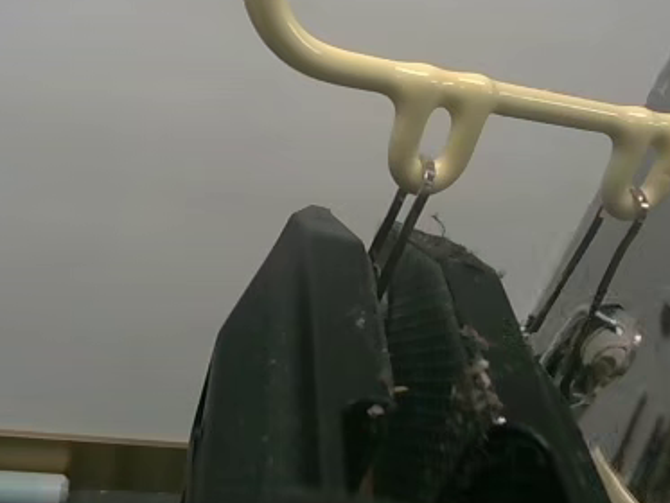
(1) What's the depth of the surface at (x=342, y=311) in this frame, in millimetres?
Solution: 72
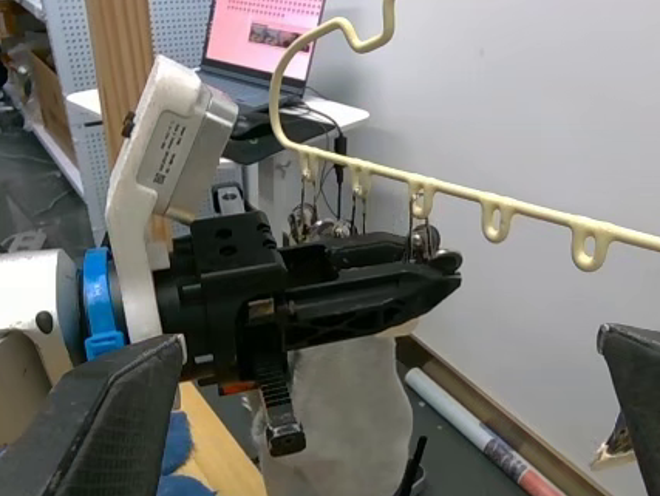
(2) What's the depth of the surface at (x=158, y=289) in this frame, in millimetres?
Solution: 186
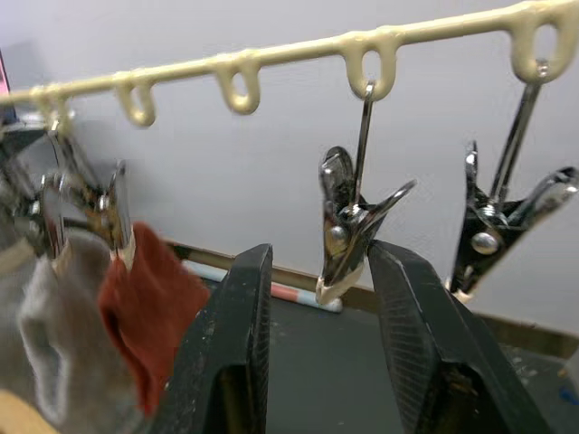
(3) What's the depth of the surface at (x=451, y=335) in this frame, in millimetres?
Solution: 64
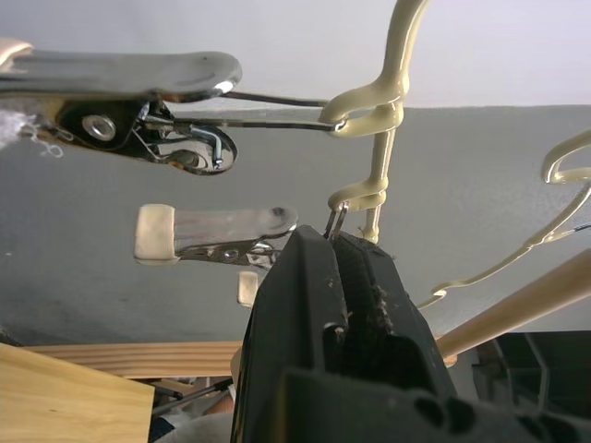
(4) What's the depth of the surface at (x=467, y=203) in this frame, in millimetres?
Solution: 669
